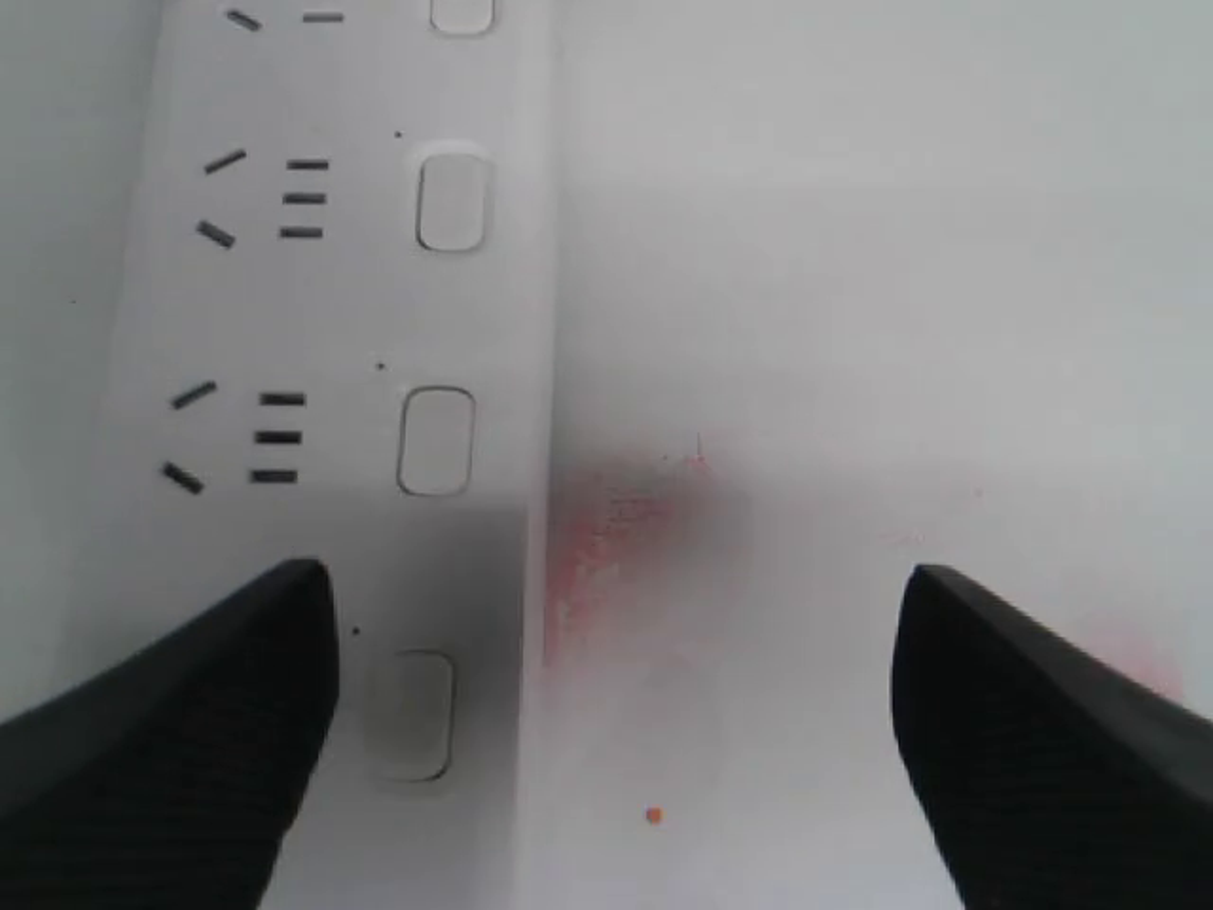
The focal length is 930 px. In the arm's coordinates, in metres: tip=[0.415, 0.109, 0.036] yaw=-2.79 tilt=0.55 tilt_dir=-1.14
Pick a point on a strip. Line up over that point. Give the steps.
Strip: at (203, 389)
Going straight down, the gripper lands at: (621, 655)
Offset right in the image ≈ -0.068 m
Offset up in the image ≈ 0.043 m
Image right, in the arm's axes = (cos(yaw), sin(yaw)) = (cos(-2.79), sin(-2.79)) = (-0.939, -0.344)
Image up, in the arm's axes = (-sin(yaw), cos(yaw)) = (0.344, -0.939)
Move = offset right × image right + offset up × image up = -0.068 × (-0.939, -0.344) + 0.043 × (0.344, -0.939) = (0.079, -0.017) m
New position = tip + move = (0.415, 0.109) + (0.079, -0.017) = (0.494, 0.092) m
Length of the move = √(0.079² + (-0.017)²) = 0.081 m
Lined up before moving (within 0.02 m)? 0.081 ≥ 0.02, so no
